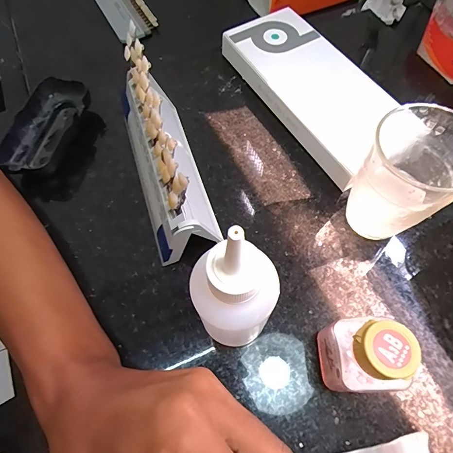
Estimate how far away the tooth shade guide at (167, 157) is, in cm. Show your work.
Edges: (131, 20), (211, 240)
Physical size ≈ 18.8 cm
Apparent size = sqrt((211 - 131)^2 + (240 - 20)^2) = 234 px
Focal length ≈ 320 px
Depth = focal length * physical size / apparent size = 320 * 18.8 / 234 = 25.7 cm
